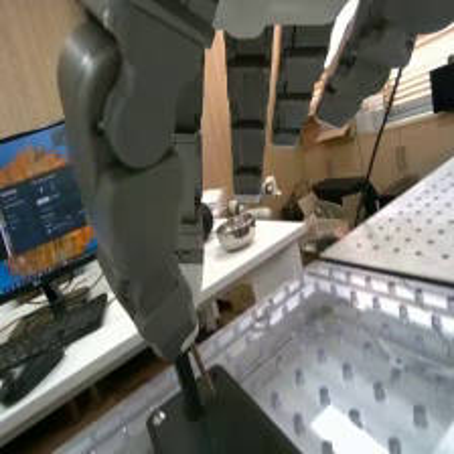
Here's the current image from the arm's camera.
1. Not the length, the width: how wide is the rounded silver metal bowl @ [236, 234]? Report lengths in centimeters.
Around 10.2 centimeters, I'd say.
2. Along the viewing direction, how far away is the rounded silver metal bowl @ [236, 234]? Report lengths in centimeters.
I'd estimate 74.4 centimeters.
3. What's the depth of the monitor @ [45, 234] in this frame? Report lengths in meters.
Somewhere near 0.799 meters.
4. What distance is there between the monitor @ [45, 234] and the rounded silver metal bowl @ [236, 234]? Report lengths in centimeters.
Looks like 55.4 centimeters.
